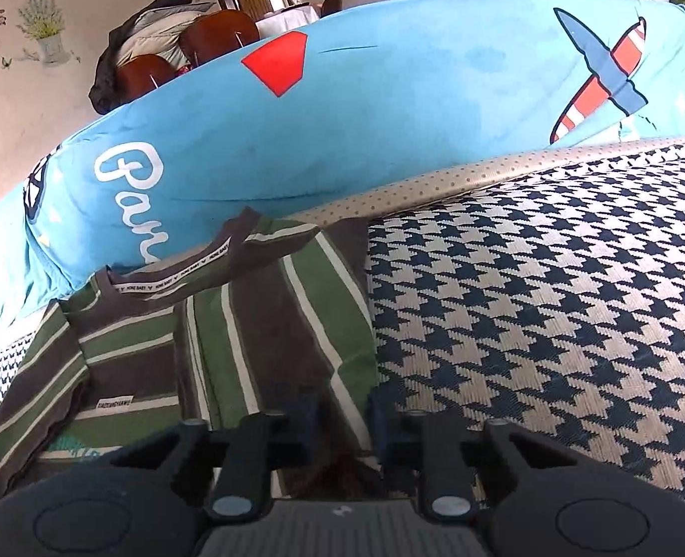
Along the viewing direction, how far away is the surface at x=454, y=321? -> ~192 millimetres
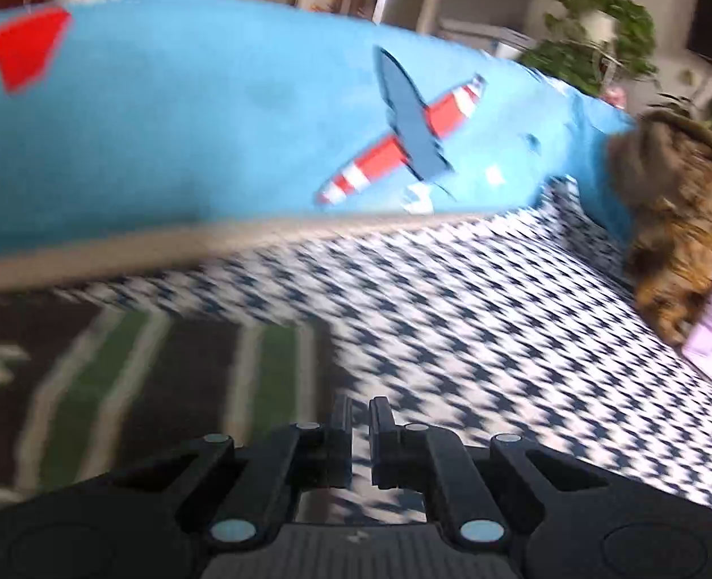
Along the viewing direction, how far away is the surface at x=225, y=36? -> ~251 millimetres
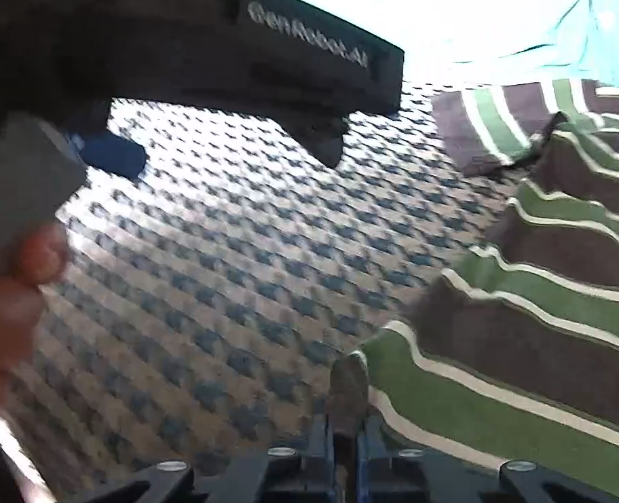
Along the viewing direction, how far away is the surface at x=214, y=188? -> ~390 millimetres
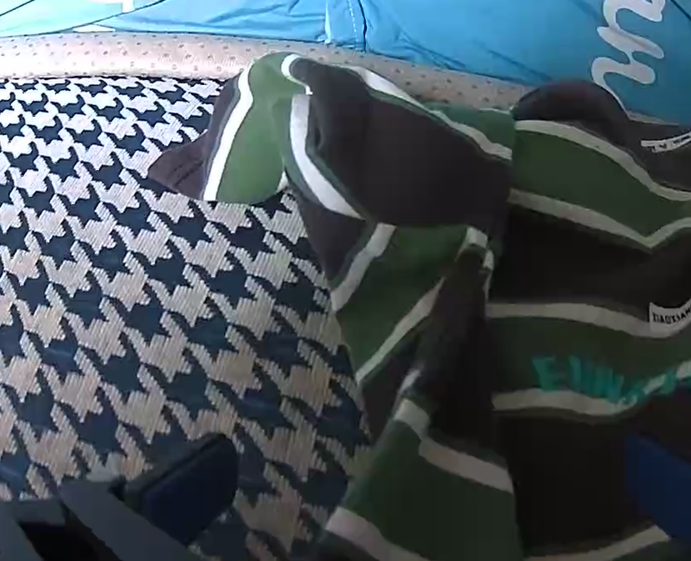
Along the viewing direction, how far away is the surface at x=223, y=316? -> ~222 millimetres
